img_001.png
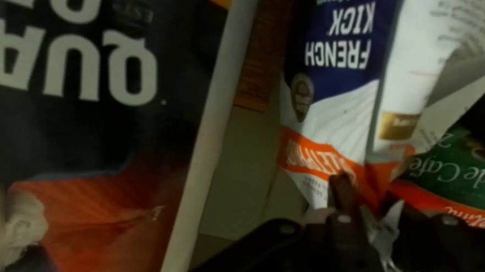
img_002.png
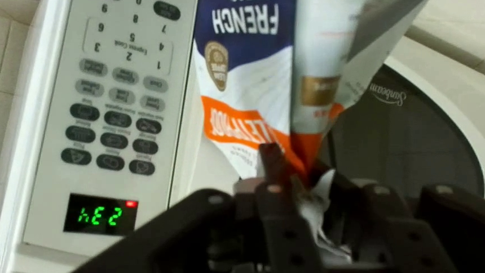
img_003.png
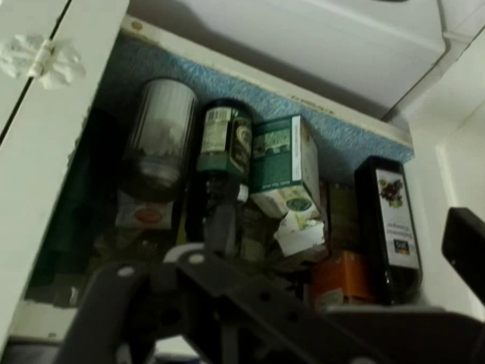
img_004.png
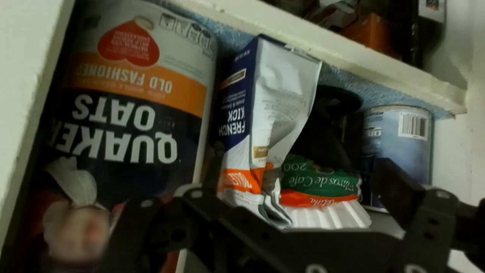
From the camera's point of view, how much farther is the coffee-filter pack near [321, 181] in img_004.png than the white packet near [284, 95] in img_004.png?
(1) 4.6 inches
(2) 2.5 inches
2
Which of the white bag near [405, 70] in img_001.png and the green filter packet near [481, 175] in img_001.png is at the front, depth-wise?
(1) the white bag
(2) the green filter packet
1
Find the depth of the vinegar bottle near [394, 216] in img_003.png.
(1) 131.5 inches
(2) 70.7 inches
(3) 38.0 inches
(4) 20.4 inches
4
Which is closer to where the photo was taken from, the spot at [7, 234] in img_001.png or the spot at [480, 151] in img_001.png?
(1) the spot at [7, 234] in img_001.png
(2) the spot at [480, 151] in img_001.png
1
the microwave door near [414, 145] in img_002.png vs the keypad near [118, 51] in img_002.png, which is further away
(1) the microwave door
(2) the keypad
1
